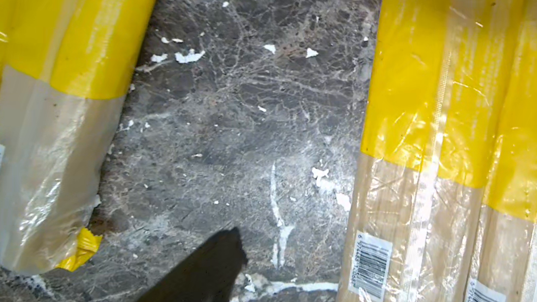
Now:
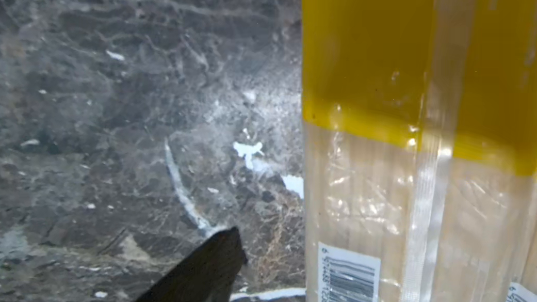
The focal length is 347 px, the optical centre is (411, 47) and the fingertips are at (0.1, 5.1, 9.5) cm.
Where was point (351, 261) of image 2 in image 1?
[375, 244]
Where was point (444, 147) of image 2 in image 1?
[433, 172]
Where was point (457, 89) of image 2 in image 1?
[441, 139]
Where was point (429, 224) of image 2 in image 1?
[423, 220]
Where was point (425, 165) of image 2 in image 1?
[422, 183]
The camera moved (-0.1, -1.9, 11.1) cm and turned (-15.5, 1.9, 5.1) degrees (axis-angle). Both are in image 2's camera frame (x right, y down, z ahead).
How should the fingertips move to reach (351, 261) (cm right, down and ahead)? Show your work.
Same point in image 1: (375, 244)
Lens distortion: small
Without the rotation = (375, 244) rotated by (15.5, -1.9, -5.1) degrees = (380, 137)
Shift in y = 137 − 261 = -124 px
Pixels from centre = 137 − 47 = 90 px
Depth = (focal length × move down − pixels from centre × move ahead) / shift = (347 × (-1.9) − 90 × 11.1) / (-124) = (-659.3 − 999) / (-124) = -1658.3 / (-124) = 13.4 cm
Right of the camera ≈ -2.3 cm
Down from the camera ≈ 7.7 cm
Offset = (right, down, depth) − fingertips = (-2.3, 7.7, 13.4) − (0.1, 5.1, 9.5) = (-2.4, 2.6, 3.9) cm
Between the fingers? no
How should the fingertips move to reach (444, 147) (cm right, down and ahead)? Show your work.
Same point in image 1: (433, 172)
Lens distortion: small, but non-square pixels can throw off triangulation
Depth by eye ≈ 10.6 cm
Right of the camera ≈ 1.0 cm
Down from the camera ≈ 2.8 cm
Offset = (right, down, depth) − fingertips = (1.0, 2.8, 10.6) − (0.1, 5.1, 9.5) = (0.9, -2.3, 1.1) cm
Between the fingers? no
